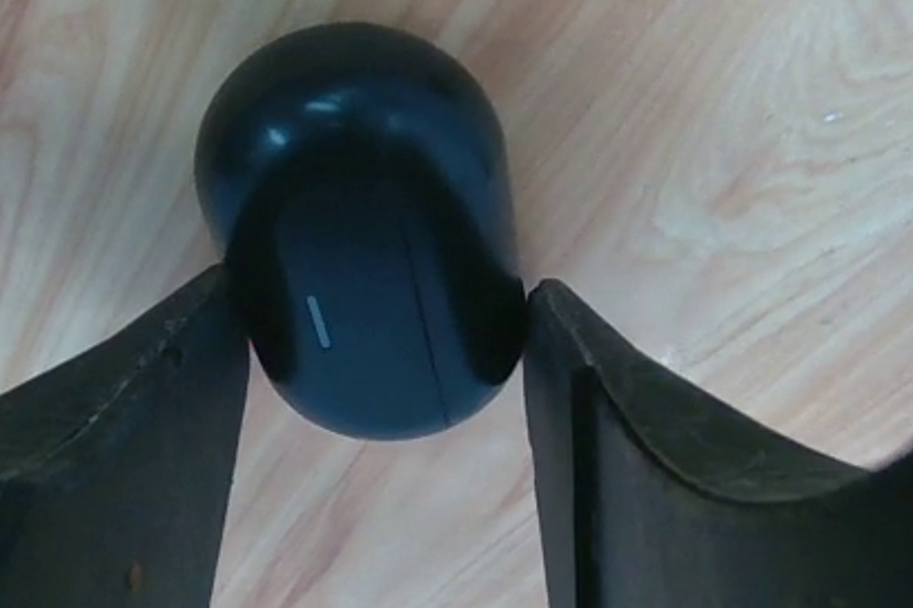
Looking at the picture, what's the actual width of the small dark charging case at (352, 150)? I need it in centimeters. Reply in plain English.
Measured across, the small dark charging case at (352, 150) comes to 3.8 cm.
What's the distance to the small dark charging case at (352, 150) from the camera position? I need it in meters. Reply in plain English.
The estimated depth of the small dark charging case at (352, 150) from the camera is 0.113 m.
